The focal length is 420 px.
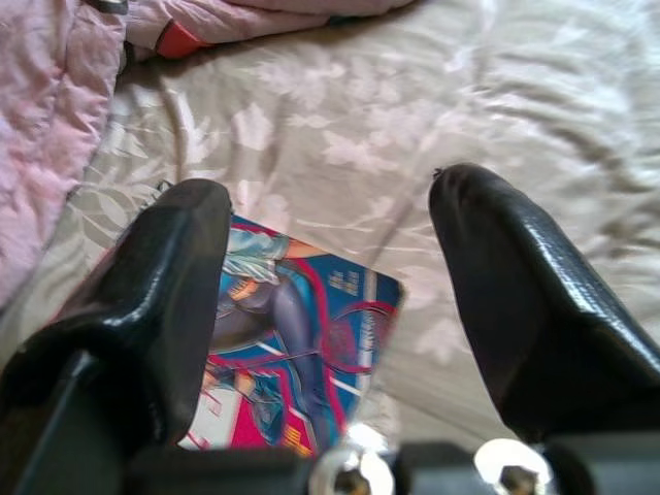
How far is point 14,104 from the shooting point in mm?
354

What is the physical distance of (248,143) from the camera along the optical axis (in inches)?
14.38

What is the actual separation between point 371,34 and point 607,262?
313 millimetres

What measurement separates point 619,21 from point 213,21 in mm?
417

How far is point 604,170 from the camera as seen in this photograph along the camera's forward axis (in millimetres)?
331

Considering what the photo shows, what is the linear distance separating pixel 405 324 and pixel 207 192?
21.3cm

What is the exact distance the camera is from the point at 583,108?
0.366m

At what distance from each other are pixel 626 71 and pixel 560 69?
60 mm

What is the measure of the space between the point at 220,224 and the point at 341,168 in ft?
0.865

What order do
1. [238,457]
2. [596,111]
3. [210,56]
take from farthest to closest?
[210,56] → [596,111] → [238,457]

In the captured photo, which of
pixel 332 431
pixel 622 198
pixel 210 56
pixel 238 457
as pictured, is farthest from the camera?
pixel 210 56

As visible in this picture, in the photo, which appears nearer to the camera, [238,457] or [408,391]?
[238,457]

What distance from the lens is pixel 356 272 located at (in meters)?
0.274

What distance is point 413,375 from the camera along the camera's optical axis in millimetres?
256

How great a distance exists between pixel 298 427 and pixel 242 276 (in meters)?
0.105

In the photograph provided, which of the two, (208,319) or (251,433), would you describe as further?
(251,433)

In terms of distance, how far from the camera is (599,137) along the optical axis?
1.143 ft

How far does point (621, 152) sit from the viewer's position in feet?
1.113

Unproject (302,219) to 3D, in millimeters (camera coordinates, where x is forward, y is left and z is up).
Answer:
(320, 19, 18)

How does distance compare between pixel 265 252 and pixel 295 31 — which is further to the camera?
pixel 295 31

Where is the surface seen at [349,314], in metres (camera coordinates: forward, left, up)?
(0.265, -0.014, -0.046)

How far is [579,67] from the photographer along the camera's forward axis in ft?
1.289

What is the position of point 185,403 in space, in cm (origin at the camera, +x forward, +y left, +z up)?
(7.0, 2.4, -2.8)
